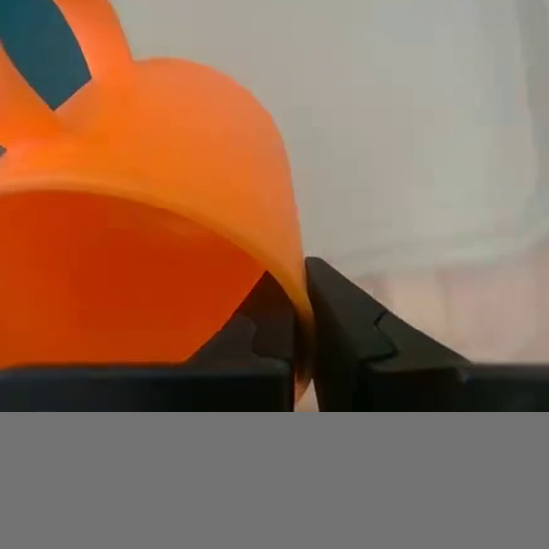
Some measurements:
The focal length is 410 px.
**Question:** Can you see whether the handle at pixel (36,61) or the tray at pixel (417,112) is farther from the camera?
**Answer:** the handle

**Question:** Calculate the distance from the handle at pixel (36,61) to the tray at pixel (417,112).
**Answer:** 36.6 cm

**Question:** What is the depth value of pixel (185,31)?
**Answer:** 36.4 cm

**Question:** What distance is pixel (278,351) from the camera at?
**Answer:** 6.2 cm

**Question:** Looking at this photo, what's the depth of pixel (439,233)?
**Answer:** 34.7 cm

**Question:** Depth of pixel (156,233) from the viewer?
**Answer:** 14.4 cm

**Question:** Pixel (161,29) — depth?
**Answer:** 36.9 cm

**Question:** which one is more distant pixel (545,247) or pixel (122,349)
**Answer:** pixel (545,247)

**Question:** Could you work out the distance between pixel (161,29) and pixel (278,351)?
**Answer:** 37.2 cm

